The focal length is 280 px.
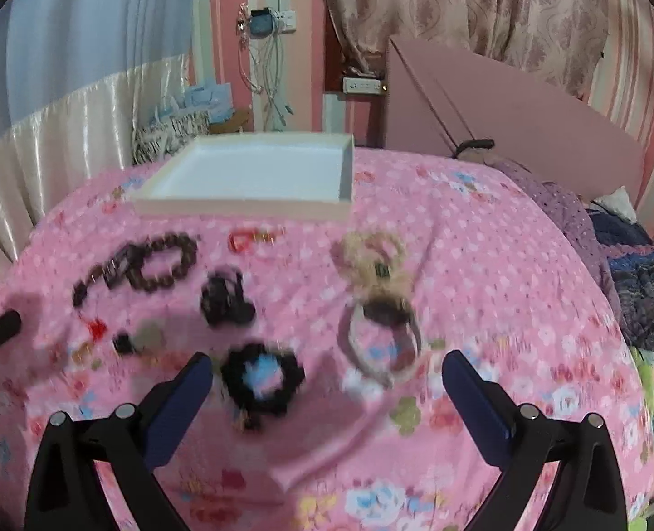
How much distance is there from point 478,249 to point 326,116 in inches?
37.88

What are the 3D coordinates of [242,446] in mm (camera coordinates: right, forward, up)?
(-60, 161, -128)

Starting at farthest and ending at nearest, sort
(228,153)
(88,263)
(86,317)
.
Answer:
1. (228,153)
2. (88,263)
3. (86,317)

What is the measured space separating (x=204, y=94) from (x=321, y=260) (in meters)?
0.99

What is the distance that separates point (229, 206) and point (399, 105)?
2.756 ft

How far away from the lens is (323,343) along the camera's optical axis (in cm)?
22.9

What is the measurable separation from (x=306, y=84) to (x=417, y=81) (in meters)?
0.43

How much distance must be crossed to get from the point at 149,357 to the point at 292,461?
15.5cm

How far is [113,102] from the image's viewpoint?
0.45 metres

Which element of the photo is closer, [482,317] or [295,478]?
[295,478]

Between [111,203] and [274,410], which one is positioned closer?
[274,410]

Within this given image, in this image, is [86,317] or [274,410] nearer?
[274,410]

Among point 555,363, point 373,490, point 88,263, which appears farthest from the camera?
point 88,263

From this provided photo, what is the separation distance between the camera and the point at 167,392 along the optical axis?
2.88 inches

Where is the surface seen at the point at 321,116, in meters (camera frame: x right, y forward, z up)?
(-0.021, 1.043, 0.617)

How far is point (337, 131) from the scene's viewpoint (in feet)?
3.58

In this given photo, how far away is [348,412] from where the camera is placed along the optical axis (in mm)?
186

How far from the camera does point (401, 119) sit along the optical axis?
0.91 meters

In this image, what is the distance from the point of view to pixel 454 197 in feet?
1.27

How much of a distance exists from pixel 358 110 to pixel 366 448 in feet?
3.81

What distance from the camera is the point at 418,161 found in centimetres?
48.2

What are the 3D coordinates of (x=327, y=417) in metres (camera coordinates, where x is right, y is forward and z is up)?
(0.001, 0.182, -0.111)

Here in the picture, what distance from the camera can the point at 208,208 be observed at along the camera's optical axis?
0.34m
